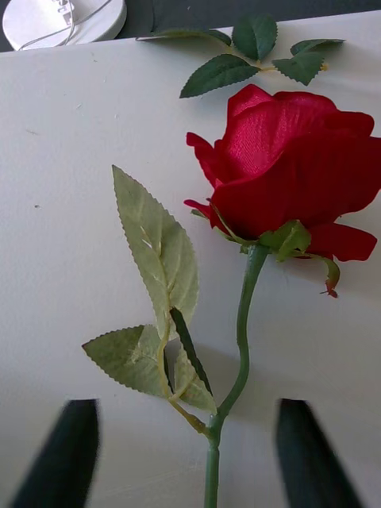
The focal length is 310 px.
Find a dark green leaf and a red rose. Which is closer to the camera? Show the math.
Dark green leaf: pixel (311, 44), depth ≈ 22.2 cm
Red rose: pixel (252, 187), depth ≈ 11.3 cm
Compare the depths: 11.3 < 22.2
Answer: red rose
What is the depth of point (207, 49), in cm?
23.2
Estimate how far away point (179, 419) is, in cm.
15.0
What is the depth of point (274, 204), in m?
0.12
